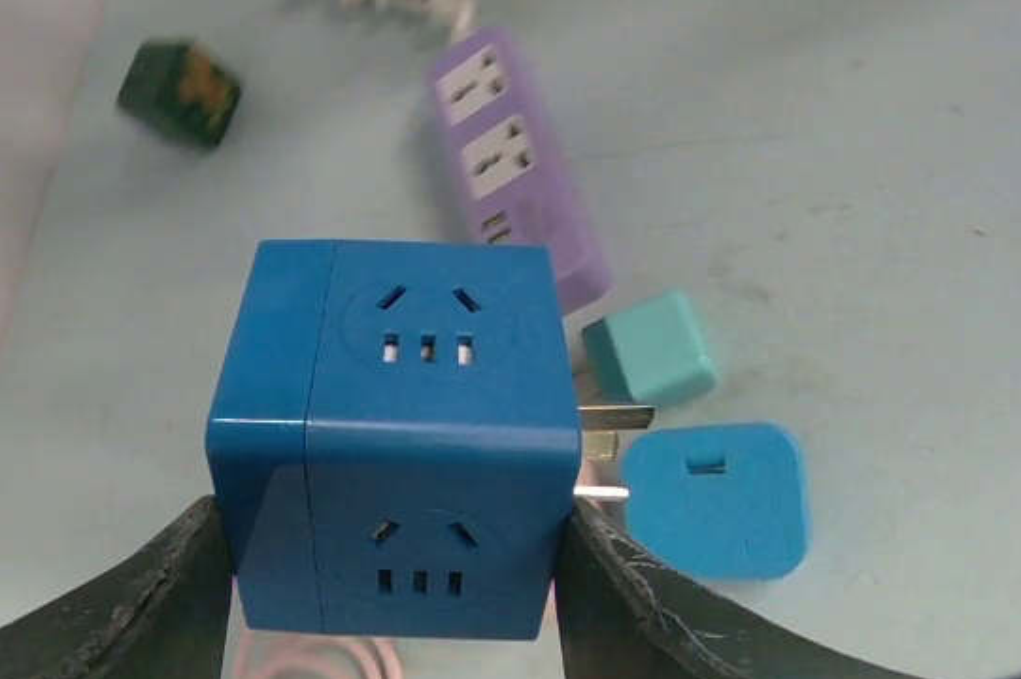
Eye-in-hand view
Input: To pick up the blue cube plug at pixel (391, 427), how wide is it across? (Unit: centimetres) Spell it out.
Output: six centimetres
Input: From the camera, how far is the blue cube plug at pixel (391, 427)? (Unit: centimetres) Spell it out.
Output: twelve centimetres
